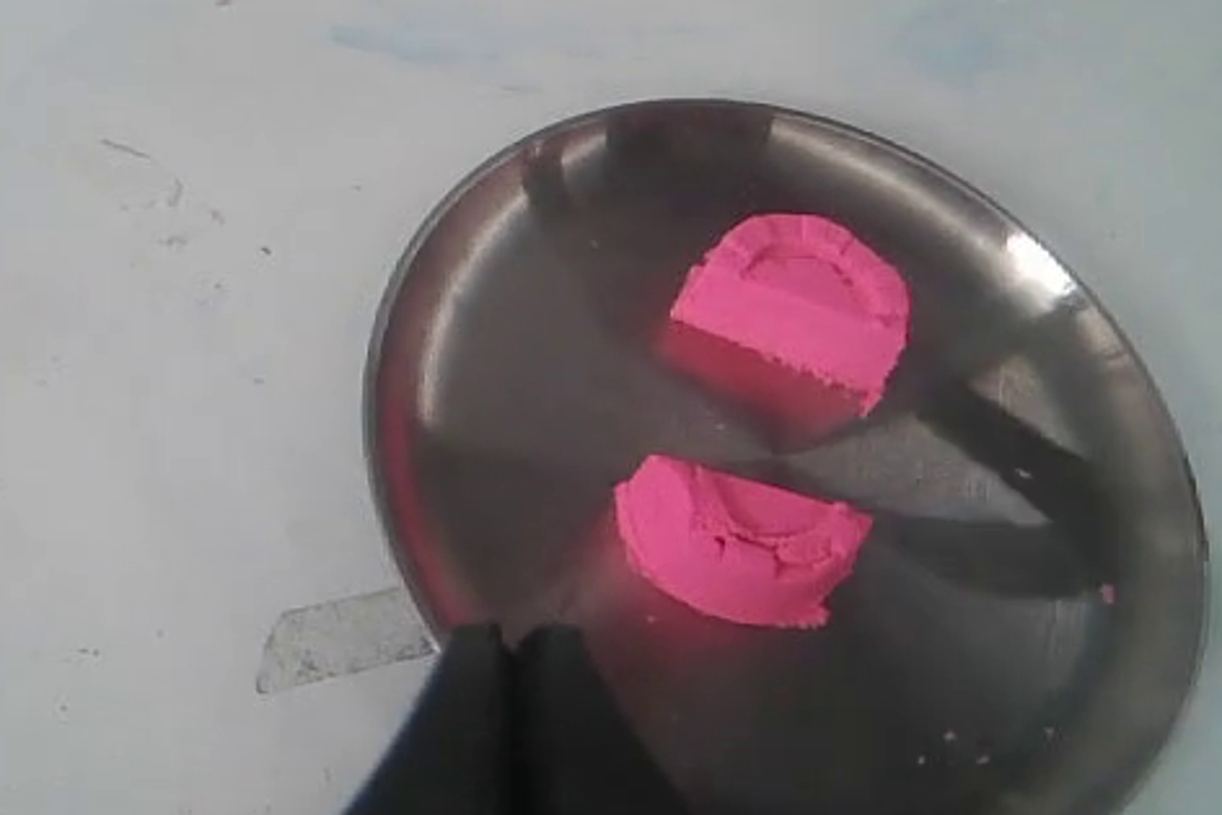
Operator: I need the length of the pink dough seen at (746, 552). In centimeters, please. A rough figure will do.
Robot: 6 cm
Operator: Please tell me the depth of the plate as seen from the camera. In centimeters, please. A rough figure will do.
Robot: 35 cm
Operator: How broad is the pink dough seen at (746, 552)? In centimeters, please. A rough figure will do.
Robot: 4 cm
